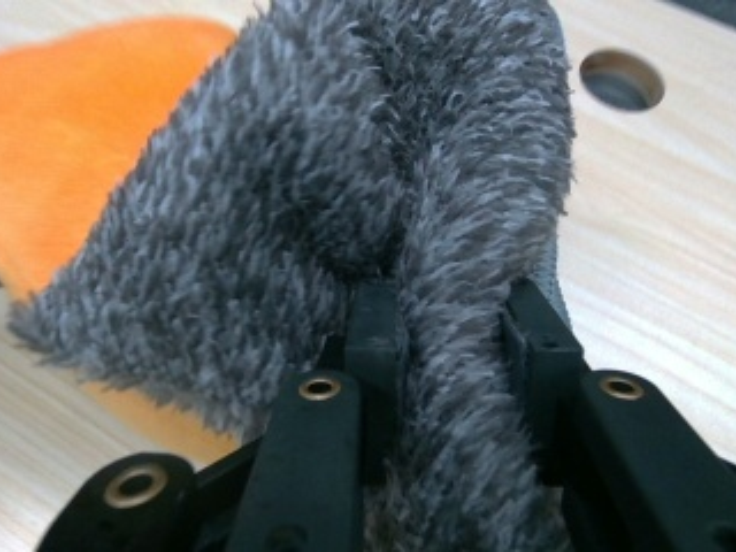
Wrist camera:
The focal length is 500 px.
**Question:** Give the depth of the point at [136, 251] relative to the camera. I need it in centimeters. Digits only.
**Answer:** 9.3

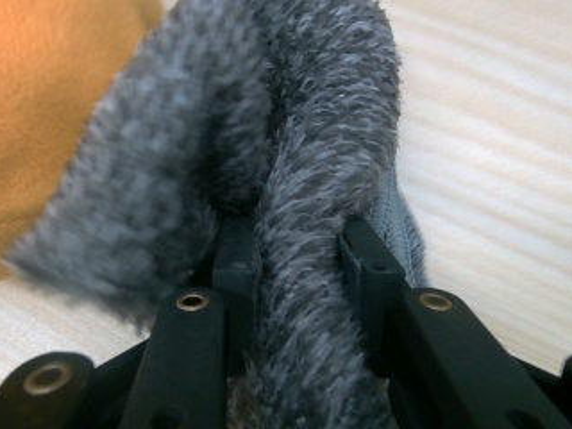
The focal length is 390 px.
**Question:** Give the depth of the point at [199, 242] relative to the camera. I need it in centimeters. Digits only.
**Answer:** 9.3

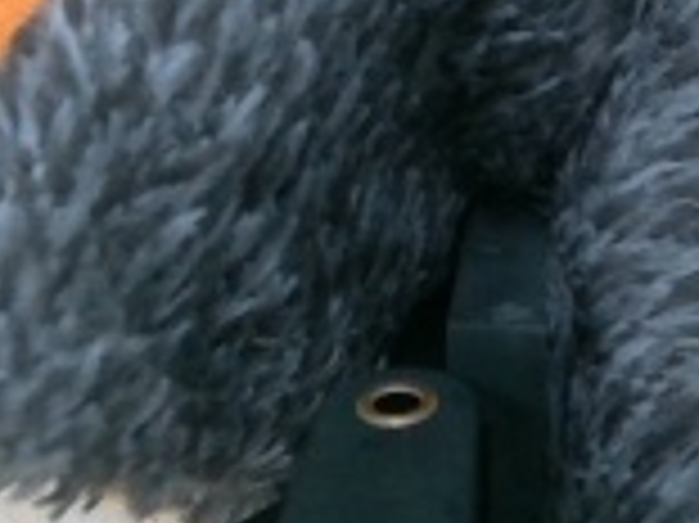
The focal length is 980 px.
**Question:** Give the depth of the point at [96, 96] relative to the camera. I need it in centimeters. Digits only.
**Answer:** 7.5

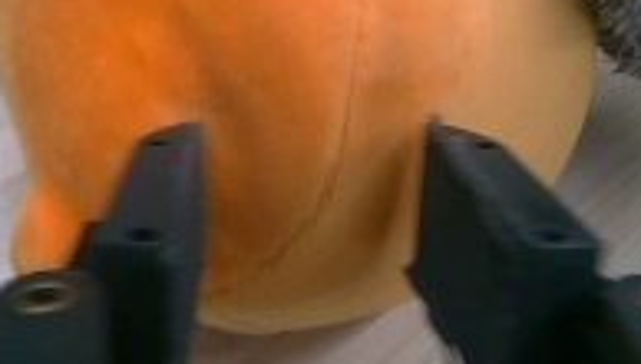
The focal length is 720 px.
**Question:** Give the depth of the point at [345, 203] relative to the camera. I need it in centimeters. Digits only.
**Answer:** 10.4

